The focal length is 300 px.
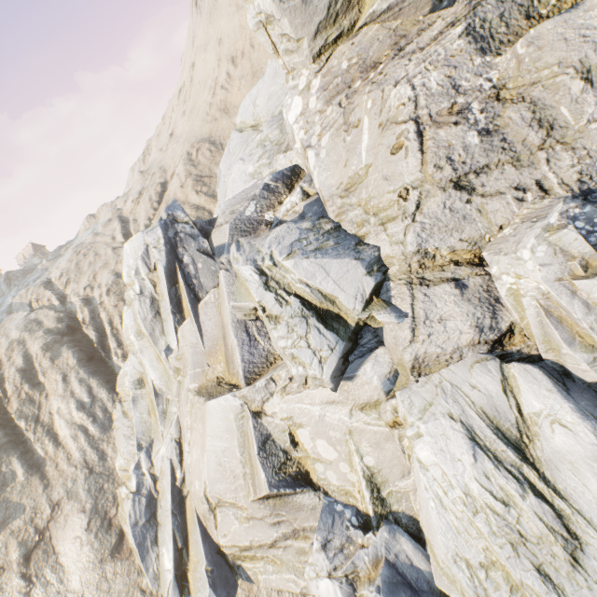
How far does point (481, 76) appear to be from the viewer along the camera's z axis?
8.20 meters

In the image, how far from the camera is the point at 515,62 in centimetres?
779

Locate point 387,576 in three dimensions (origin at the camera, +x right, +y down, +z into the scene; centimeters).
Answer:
(255, 798, 855)

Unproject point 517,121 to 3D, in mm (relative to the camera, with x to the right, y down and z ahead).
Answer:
(5754, -4650, 7852)

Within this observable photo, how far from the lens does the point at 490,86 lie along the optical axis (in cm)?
811

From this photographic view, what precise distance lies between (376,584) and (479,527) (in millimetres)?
3646

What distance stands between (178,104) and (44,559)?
174 ft

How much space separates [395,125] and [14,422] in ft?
97.5

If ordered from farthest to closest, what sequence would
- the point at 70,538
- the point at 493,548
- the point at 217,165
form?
the point at 217,165 > the point at 70,538 > the point at 493,548

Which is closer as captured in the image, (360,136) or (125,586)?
(360,136)

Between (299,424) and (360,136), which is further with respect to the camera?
(299,424)

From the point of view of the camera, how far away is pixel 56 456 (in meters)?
18.2

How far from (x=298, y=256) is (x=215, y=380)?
6869mm

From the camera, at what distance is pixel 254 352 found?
470 inches

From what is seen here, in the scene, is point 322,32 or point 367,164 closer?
point 367,164

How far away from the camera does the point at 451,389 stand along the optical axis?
8.25 meters

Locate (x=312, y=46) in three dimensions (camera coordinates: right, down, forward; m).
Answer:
(0.52, -9.11, 10.78)

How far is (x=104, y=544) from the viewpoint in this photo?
47.9 feet

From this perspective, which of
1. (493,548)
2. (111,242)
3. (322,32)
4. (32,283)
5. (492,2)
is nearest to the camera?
(493,548)

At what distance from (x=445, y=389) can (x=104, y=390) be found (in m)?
20.3

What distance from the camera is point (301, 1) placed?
32.3ft

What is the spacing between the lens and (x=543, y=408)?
7.02 meters

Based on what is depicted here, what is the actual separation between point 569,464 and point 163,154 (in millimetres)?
49230
